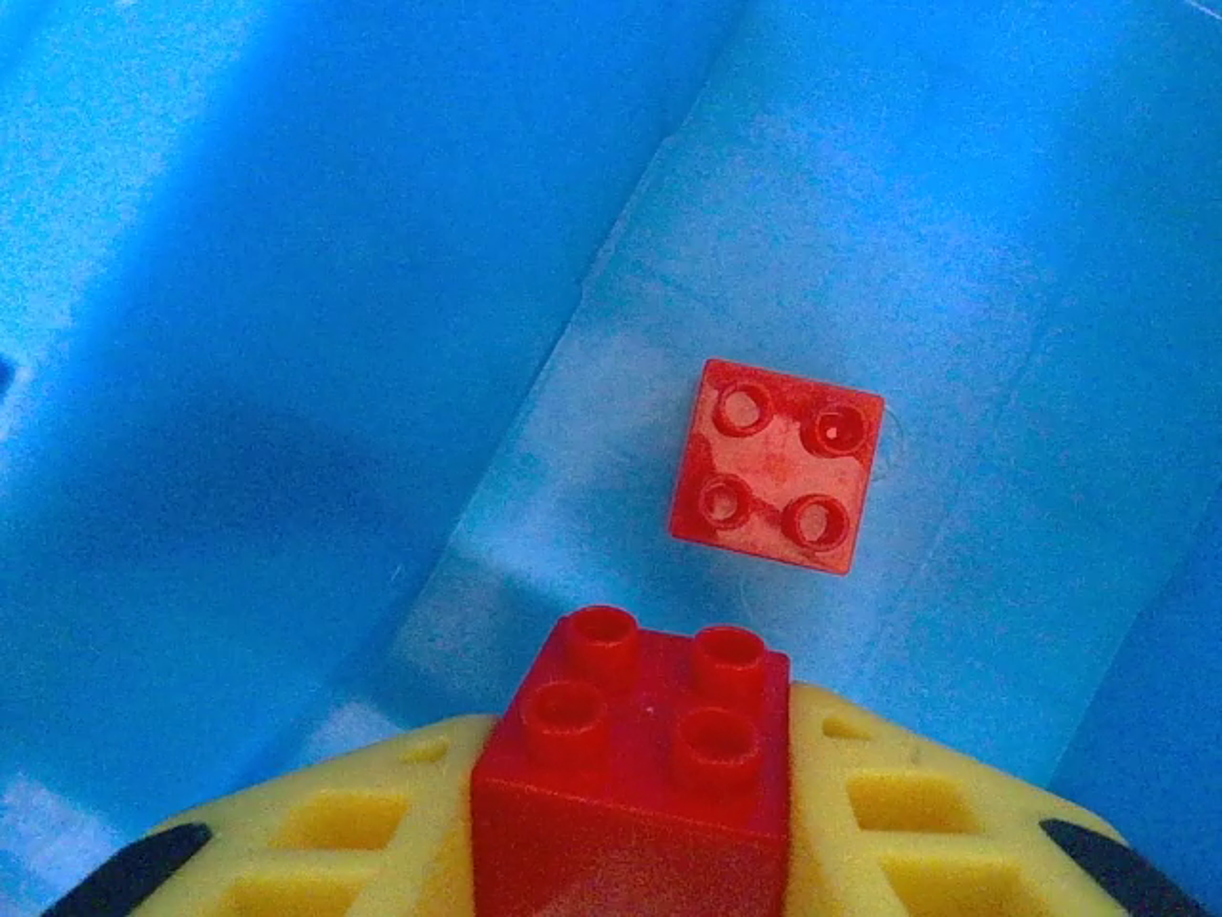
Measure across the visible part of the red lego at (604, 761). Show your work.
Real size ≈ 3.1 cm
Edges: (478, 761), (787, 761)
Size in the image = 787 - 478 = 309 px
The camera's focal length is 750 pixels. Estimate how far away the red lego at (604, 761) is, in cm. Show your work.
Distance = focal length * real size / size in the image = 750 * 3.1 / 309 = 7.5 cm
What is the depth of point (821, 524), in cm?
12.7
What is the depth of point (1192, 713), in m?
0.123
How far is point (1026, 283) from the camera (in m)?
0.147
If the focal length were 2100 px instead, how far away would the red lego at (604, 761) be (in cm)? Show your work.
Distance = focal length * real size / size in the image = 2100 * 3.1 / 309 = 21.1 cm
